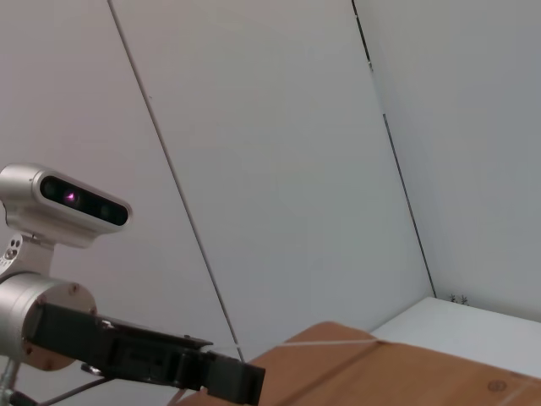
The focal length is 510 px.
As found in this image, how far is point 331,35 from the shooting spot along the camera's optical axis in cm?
91.2

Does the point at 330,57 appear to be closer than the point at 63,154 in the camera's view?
No

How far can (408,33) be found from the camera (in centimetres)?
84.8

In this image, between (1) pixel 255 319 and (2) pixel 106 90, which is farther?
(1) pixel 255 319

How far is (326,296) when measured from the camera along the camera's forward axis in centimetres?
94.2

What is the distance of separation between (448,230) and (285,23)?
1.527ft

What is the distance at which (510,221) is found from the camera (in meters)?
0.798

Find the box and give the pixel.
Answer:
(405,372)

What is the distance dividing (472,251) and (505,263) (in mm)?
69

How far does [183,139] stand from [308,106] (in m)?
0.231

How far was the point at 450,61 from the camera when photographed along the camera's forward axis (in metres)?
0.791

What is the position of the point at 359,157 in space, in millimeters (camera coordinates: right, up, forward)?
(155, 86, 951)

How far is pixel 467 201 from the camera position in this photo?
2.826 feet

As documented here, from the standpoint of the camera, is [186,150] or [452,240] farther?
[452,240]

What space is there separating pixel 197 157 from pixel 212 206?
0.275 feet

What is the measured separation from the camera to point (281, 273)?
2.959 ft

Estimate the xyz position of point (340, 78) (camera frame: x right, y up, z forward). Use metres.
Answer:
(0.115, 0.227, 0.924)

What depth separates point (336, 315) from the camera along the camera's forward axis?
37.56 inches
